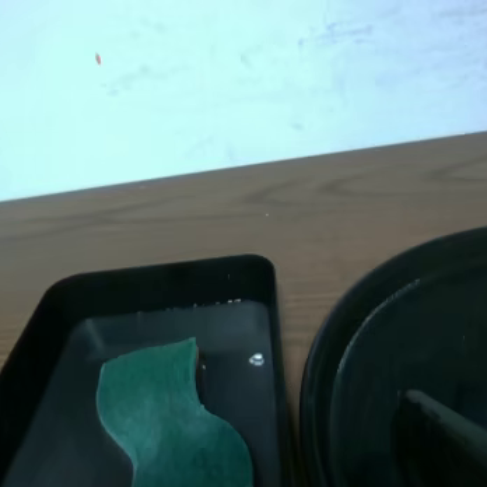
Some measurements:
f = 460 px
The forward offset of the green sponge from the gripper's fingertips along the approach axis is 10 cm.
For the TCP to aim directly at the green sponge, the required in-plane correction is 1 cm left and 13 cm down.
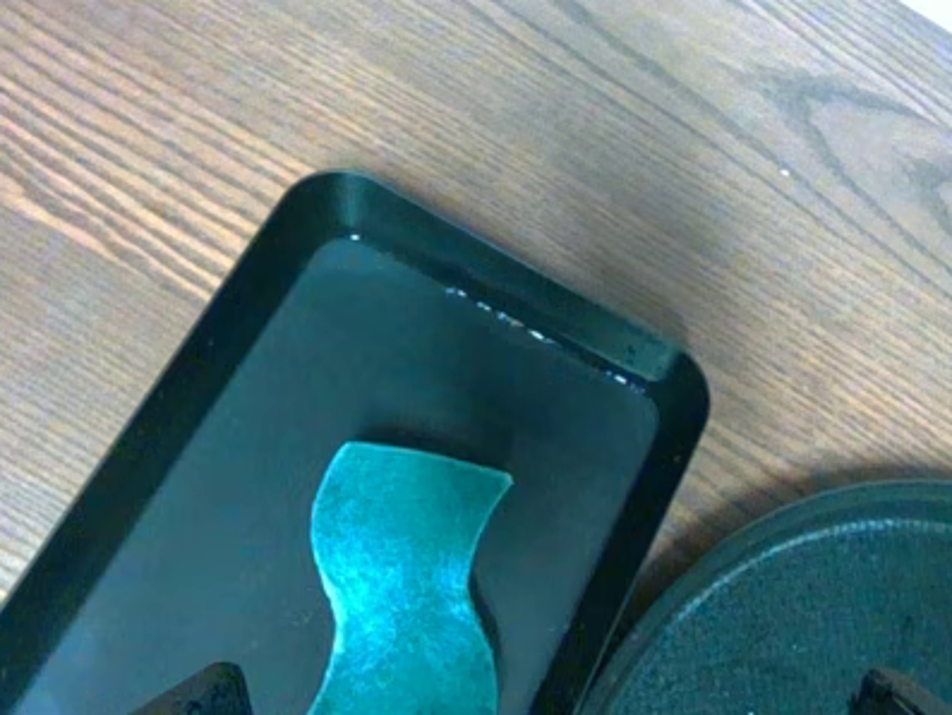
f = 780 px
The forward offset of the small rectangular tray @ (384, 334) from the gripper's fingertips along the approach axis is 25 cm.
